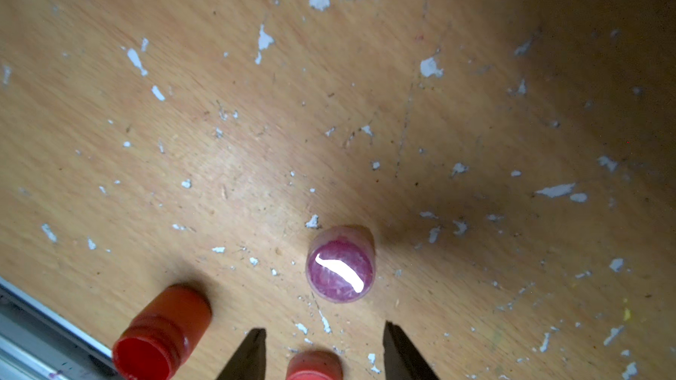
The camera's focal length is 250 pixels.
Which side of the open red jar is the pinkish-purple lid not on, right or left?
Left

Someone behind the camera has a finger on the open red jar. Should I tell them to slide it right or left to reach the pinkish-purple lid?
Right

